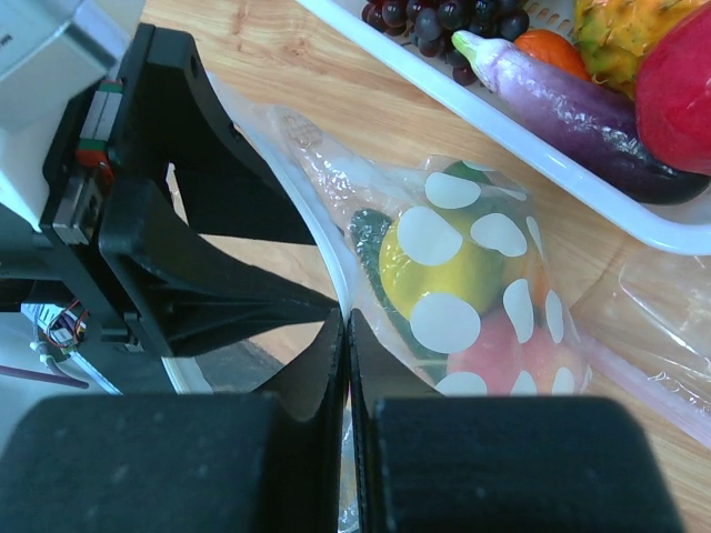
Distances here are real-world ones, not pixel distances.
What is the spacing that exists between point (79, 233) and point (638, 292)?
0.315m

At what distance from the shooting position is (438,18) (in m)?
0.283

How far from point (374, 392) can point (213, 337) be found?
0.404 feet

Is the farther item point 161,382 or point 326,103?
point 161,382

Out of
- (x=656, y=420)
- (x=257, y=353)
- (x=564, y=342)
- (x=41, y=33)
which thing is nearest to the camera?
(x=41, y=33)

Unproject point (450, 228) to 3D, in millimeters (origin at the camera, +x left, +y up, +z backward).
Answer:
(-46, 17, -199)

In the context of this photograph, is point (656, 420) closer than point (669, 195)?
No

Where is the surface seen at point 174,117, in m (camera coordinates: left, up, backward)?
(0.063, 0.053, -0.153)

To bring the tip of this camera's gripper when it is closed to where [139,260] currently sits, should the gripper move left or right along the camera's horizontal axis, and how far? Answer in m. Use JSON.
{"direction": "left", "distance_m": 0.053}

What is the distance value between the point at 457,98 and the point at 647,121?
0.310 feet

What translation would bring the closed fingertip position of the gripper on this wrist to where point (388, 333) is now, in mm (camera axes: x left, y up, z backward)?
(-16, -7, -22)

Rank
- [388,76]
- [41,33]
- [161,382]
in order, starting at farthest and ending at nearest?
[161,382] → [388,76] → [41,33]

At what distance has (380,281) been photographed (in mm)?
179

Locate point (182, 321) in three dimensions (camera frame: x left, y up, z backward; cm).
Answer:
(6.5, -2.2, -16.5)

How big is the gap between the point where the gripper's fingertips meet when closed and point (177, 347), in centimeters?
7.6

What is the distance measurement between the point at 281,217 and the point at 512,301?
4.42 inches

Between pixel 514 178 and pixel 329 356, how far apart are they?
0.900 feet

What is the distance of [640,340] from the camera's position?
277mm

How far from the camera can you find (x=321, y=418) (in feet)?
0.205

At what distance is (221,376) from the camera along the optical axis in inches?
16.37

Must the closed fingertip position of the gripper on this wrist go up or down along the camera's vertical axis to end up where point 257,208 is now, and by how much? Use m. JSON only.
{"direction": "up", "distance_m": 0.046}

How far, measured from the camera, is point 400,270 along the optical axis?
0.184 m

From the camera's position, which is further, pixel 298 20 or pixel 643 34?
pixel 298 20

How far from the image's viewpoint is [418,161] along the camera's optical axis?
360 mm

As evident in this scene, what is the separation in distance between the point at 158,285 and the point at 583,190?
19.8 centimetres

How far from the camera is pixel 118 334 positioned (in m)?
0.161

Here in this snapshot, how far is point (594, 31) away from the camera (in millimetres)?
241
